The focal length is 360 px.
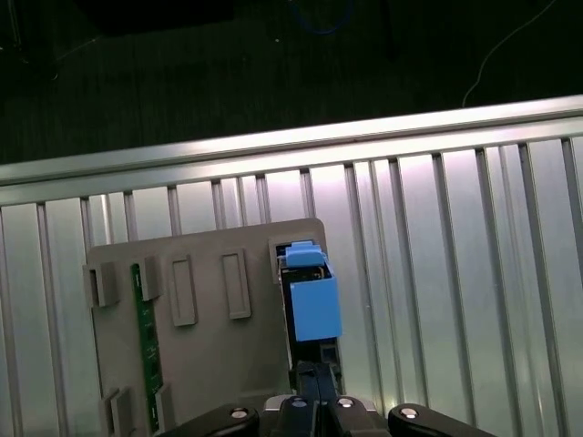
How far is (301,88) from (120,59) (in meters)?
0.578

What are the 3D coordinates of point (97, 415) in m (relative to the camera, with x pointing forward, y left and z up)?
(0.312, 0.170, -0.169)

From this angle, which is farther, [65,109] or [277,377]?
[65,109]

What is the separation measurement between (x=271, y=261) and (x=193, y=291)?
0.232 feet

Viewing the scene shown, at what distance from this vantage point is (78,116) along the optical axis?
112.3cm

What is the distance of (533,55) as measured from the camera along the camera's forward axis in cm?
115.2

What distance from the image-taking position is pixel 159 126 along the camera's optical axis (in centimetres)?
112.4

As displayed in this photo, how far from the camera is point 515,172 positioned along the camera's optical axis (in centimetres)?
32.3

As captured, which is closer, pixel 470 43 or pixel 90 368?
pixel 90 368

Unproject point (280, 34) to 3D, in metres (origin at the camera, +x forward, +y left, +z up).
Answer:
(1.139, 0.037, 0.601)

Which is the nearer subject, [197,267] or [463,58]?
[197,267]

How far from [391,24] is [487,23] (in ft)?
1.036

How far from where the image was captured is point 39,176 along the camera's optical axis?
1.041 feet

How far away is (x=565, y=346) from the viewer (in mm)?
319

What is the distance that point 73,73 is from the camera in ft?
3.696

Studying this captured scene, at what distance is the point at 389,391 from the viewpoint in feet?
1.035

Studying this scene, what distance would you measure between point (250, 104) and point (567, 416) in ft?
3.436

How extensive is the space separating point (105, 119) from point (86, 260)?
97.3 cm

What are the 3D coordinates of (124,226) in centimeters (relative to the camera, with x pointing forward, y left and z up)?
(31.7, 14.8, -0.3)

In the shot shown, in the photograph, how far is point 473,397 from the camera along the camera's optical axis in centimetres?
31.6

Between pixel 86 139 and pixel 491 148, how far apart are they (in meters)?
1.166
